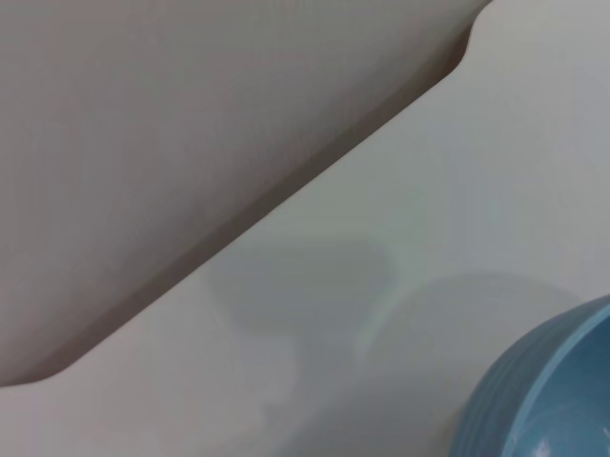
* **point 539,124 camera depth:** 36 cm
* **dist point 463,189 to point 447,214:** 2 cm
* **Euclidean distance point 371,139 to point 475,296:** 12 cm
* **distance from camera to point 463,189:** 35 cm
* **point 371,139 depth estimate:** 37 cm
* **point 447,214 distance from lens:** 34 cm
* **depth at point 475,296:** 32 cm
